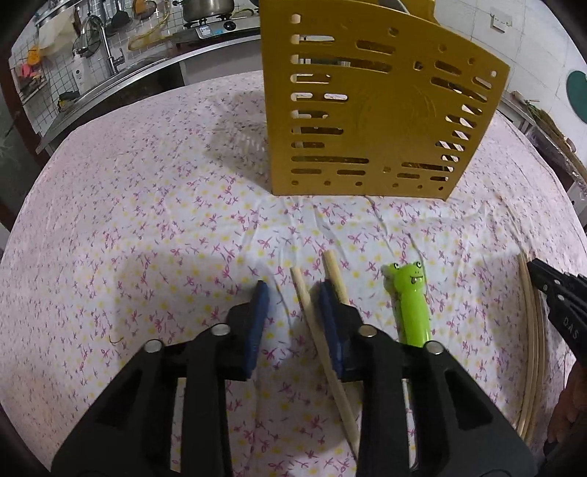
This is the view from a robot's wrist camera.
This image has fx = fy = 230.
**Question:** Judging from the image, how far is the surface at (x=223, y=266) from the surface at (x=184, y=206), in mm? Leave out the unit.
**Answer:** 61

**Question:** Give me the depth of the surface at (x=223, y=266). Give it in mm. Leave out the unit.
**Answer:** 129

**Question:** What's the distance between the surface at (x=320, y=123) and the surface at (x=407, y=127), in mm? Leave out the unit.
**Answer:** 53

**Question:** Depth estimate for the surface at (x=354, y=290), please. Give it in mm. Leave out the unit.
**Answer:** 123

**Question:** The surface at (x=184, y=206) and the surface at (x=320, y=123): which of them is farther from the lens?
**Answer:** surface at (x=184, y=206)

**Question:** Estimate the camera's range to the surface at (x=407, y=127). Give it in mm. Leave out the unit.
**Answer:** 112

